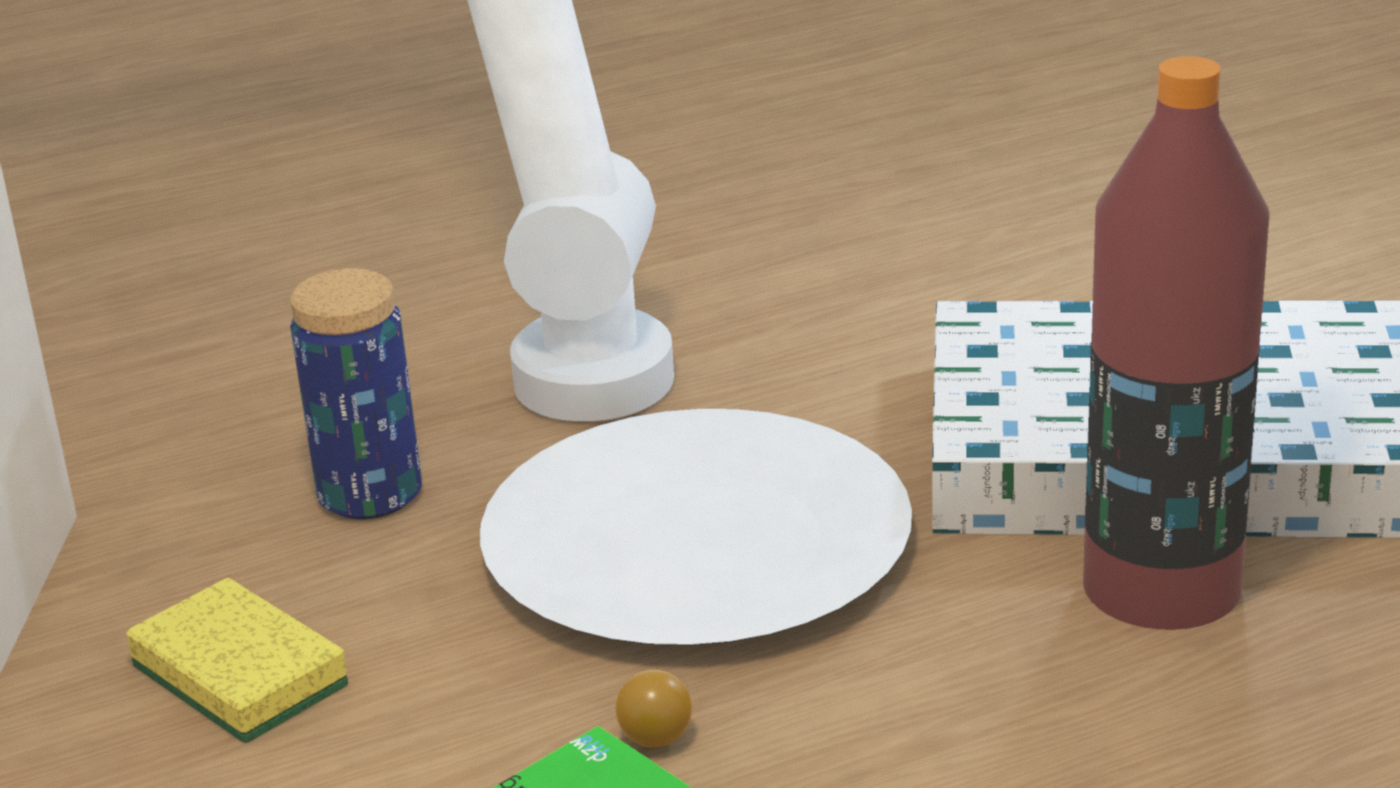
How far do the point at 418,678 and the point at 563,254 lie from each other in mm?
308

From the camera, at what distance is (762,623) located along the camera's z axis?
1292 millimetres

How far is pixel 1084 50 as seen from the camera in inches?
79.97

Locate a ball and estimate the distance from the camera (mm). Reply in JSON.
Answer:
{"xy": [653, 708], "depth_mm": 1205}

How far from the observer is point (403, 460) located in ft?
4.674

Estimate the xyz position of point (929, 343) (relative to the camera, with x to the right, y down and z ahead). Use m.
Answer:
(0.154, -0.034, 1.592)

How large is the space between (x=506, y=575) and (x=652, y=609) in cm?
8.6

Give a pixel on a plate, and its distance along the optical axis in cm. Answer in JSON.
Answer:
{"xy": [695, 526], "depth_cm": 140.3}

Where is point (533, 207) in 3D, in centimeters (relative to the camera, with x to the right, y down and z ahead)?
(-10.3, -11.6, 146.7)

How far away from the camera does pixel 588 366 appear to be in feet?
4.974

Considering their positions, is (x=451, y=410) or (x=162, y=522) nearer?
(x=162, y=522)

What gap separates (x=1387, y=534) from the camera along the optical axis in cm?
135.9

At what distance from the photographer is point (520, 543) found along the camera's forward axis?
54.28 inches

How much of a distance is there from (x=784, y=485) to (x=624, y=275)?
0.545 ft

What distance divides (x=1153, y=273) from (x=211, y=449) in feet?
2.101

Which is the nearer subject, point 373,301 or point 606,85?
point 373,301

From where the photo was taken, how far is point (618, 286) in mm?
1475

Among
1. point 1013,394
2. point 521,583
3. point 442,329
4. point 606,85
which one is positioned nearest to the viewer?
point 521,583

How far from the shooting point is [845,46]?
206.8 centimetres
